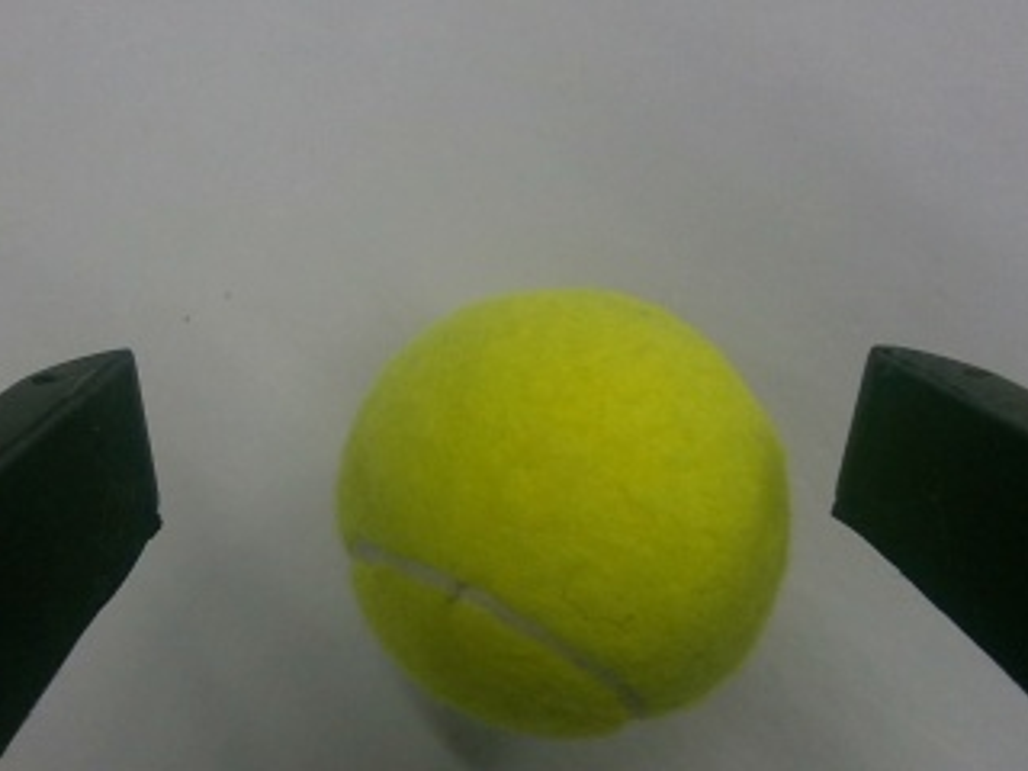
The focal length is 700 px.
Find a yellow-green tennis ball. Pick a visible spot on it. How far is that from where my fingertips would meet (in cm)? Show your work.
Where the fingertips would meet: pixel (500, 425), depth ≈ 11.2 cm
Yellow-green tennis ball: pixel (570, 509), depth ≈ 7.7 cm
Forward = object depth − fingertip depth = 7.7 − 11.2 = -3.5 cm
Right of the fingertips ≈ 0.5 cm
Down from the fingertips ≈ 0.7 cm
Total distance = √(forward² + right² + down²) = √((-3.5)² + 0.5² + 0.7²) = 3.6 cm
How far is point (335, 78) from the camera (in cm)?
16.5
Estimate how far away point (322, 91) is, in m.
0.17
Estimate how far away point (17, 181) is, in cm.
16.2
